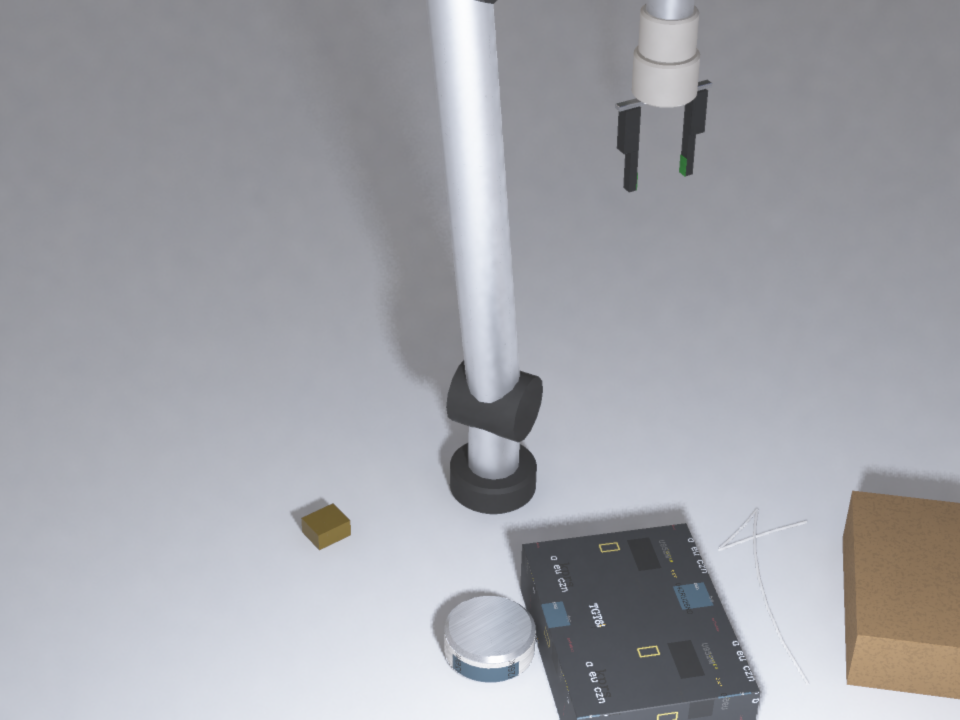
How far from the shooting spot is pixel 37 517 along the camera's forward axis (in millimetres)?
1642

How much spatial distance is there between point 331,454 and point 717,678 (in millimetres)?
525

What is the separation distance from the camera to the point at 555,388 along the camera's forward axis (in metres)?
1.825

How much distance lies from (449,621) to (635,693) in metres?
0.198

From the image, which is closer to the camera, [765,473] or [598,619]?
[598,619]

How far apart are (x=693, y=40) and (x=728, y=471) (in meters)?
0.484

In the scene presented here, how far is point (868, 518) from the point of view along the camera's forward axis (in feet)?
5.115

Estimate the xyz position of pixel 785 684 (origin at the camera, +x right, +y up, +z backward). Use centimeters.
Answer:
(28.2, -30.0, -147.6)

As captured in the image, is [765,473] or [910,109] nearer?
[765,473]

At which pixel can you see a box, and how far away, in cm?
[634, 629], 144.4 cm

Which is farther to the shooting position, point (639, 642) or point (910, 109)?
point (910, 109)

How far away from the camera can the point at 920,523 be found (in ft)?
5.099

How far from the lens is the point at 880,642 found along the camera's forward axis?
4.712 feet

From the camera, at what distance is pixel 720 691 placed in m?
1.387

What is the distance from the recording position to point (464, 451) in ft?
5.512

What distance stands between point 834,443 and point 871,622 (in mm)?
340

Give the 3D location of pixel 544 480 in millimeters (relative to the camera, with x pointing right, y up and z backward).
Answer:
(69, -128, -1698)

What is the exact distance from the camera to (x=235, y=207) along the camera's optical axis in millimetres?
2128
